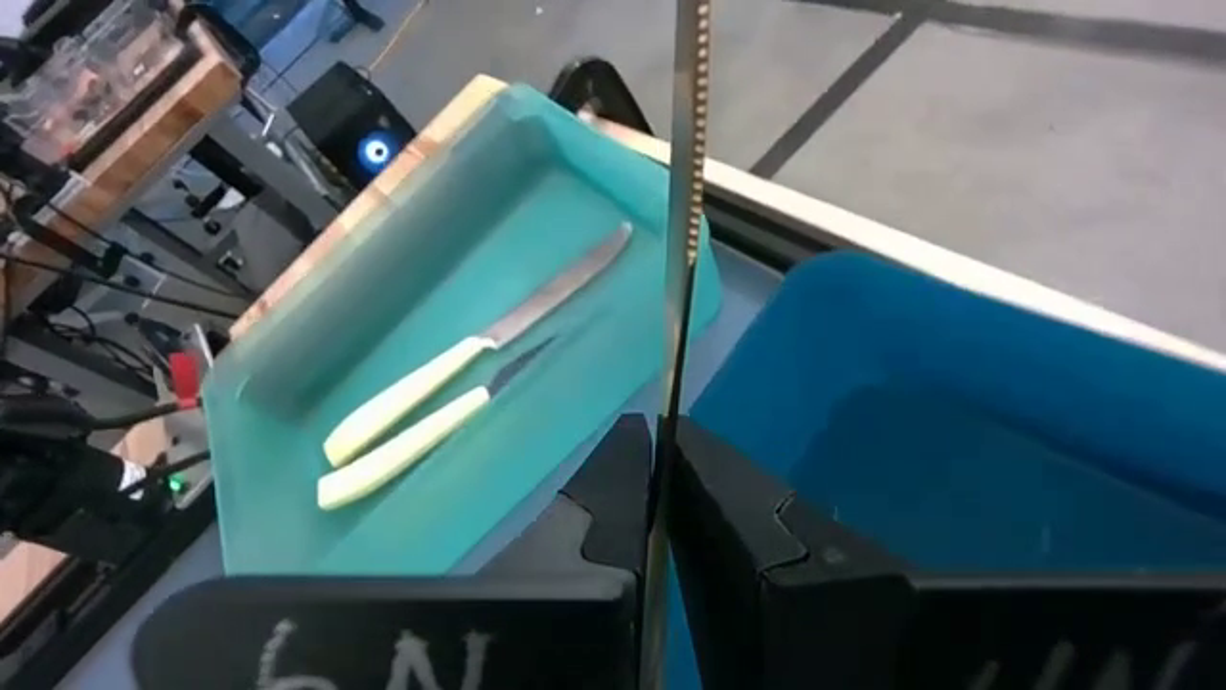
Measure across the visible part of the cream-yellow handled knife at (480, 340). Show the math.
Real size ~ 21.1 cm
Edges: (326, 454), (632, 229)
Apparent size = sqrt((632 - 326)**2 + (454 - 229)**2) = 380 px
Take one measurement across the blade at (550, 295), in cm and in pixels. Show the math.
Real size ~ 9.4 cm
Edges: (495, 339), (631, 233)
Apparent size = sqrt((631 - 495)**2 + (339 - 233)**2) = 172 px
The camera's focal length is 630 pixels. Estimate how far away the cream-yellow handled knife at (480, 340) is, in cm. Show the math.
Distance from the camera = focal length * real size / apparent size = 630 * 21.1 / 380 = 35.0 cm
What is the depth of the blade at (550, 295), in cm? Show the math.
Distance from the camera = focal length * real size / apparent size = 630 * 9.4 / 172 = 34.4 cm
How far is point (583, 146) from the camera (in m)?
0.33
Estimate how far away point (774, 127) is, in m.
1.59
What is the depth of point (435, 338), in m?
0.37
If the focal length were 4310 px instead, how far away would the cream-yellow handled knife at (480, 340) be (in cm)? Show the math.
Distance from the camera = focal length * real size / apparent size = 4310 * 21.1 / 380 = 239.3 cm
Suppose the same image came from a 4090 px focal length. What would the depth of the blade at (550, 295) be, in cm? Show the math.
Distance from the camera = focal length * real size / apparent size = 4090 * 9.4 / 172 = 223.5 cm
